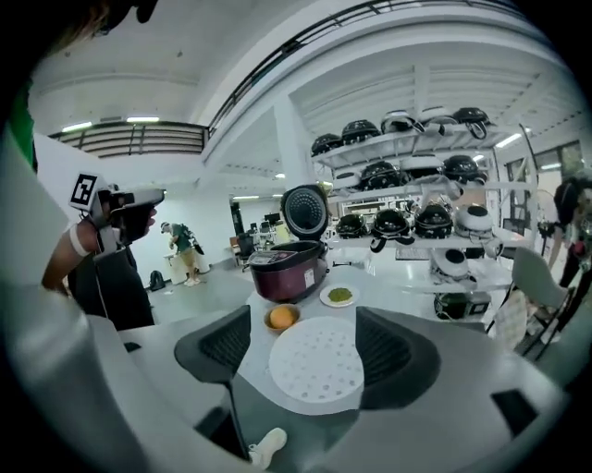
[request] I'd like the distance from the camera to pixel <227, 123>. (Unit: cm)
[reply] Maybe 164.8 centimetres.
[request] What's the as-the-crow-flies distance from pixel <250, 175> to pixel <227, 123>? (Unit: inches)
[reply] approx 80.9 inches
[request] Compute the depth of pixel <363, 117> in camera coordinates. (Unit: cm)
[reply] 184.4 centimetres or so.
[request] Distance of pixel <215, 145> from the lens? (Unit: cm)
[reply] About 211.7 centimetres.
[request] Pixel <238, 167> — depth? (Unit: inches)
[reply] 131.2 inches from the camera.
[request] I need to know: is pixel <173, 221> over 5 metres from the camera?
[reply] No.
